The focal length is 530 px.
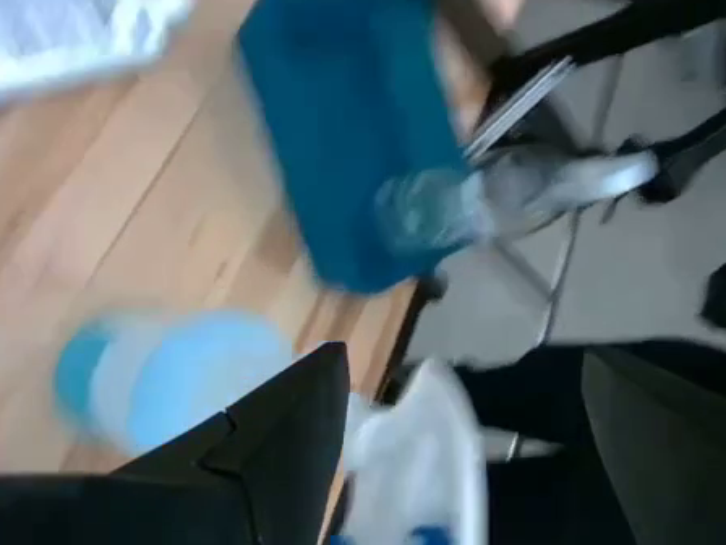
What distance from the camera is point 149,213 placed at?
1.314 ft

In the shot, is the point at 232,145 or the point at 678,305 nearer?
the point at 232,145

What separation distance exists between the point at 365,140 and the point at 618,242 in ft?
8.29

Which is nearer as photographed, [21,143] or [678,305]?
[21,143]

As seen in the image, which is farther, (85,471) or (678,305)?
(678,305)

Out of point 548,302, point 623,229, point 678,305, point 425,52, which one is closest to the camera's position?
point 425,52

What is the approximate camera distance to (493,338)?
6.546ft

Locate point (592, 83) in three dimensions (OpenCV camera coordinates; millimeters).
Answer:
(1188, -979, 2587)

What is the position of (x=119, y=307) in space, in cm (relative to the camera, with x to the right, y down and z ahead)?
(-16.7, 2.4, 38.4)

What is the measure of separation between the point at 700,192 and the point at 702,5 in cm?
371.4

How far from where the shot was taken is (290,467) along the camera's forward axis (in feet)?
0.24

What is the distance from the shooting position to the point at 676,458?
6.9 cm

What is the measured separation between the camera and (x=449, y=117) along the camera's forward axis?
1.732 feet

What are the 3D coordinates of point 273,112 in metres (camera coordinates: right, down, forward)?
(-0.072, -0.131, 0.441)

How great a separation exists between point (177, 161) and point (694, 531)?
1.352 ft

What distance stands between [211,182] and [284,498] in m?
0.39

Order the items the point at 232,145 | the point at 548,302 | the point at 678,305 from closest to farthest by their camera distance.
the point at 232,145 < the point at 548,302 < the point at 678,305

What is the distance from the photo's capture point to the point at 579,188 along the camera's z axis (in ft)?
1.28

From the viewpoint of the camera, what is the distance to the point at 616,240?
2.65 m

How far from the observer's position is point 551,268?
7.498ft

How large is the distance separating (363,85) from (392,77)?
41 millimetres

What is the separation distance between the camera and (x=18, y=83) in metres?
0.33
